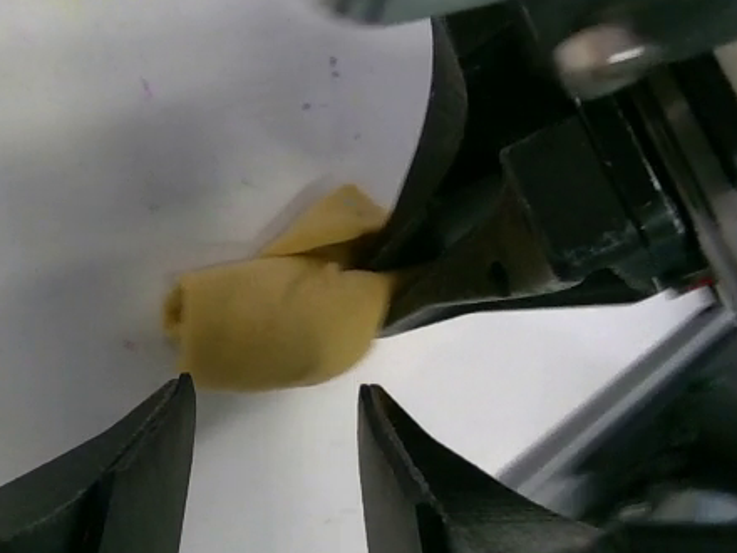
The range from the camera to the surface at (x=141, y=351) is 17 cm.
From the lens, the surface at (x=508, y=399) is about 29 cm away.
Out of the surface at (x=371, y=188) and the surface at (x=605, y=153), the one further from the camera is the surface at (x=371, y=188).
